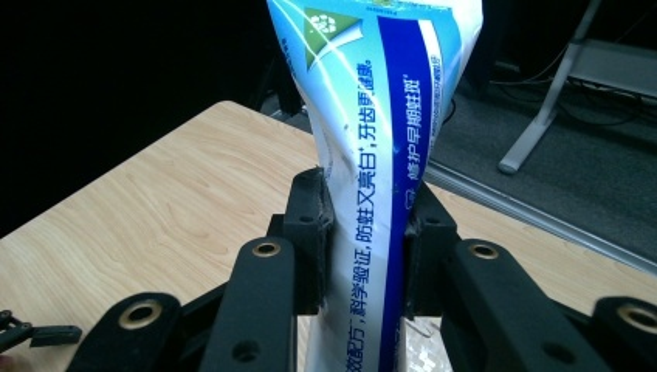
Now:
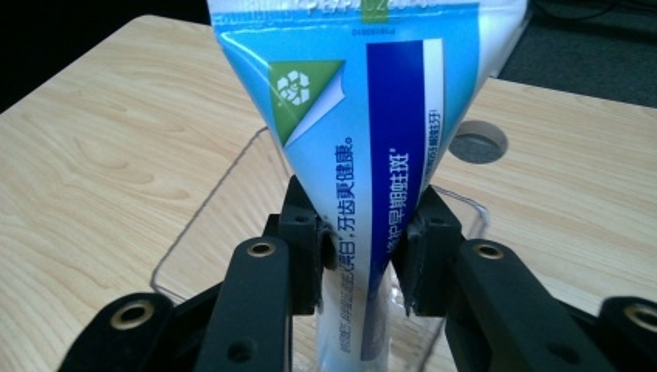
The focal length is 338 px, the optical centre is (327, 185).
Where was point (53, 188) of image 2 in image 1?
[149, 244]
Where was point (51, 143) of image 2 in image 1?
[149, 204]
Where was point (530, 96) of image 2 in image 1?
[528, 235]
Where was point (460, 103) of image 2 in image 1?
moved
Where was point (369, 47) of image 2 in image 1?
moved
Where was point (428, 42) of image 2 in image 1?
moved
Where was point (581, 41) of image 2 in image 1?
[600, 146]
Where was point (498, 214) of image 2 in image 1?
hidden
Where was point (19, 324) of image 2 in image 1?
hidden
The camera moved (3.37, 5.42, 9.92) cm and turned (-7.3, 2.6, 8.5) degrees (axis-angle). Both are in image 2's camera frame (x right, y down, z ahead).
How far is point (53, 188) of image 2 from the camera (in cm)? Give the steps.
Same point in image 1: (149, 244)
Lens distortion: small
With the camera's turn undone = (149, 244) rotated by (7.3, -2.6, -8.5) degrees = (140, 228)
Disparity in x = 140 - 53 = 87 px
Pixels from centre = 140 - 327 = -187 px
Depth = (focal length · move right - pixels from centre · move ahead) / disparity = (338 · 3.37 - (-187) · 9.92) / 87 = (1139.06 - (-1855.04)) / 87 = 2994.1 / 87 = 34.4 cm
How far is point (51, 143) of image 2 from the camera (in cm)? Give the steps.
Same point in image 1: (149, 204)
Lens distortion: small
With the camera's turn undone = (149, 204) rotated by (7.3, -2.6, -8.5) degrees = (131, 189)
Disparity in x = 131 - 51 = 80 px
Pixels from centre = 131 - 327 = -196 px
Depth = (focal length · move right - pixels from centre · move ahead) / disparity = (338 · 3.37 - (-196) · 9.92) / 80 = (1139.06 - (-1944.32)) / 80 = 3083.38 / 80 = 38.5 cm
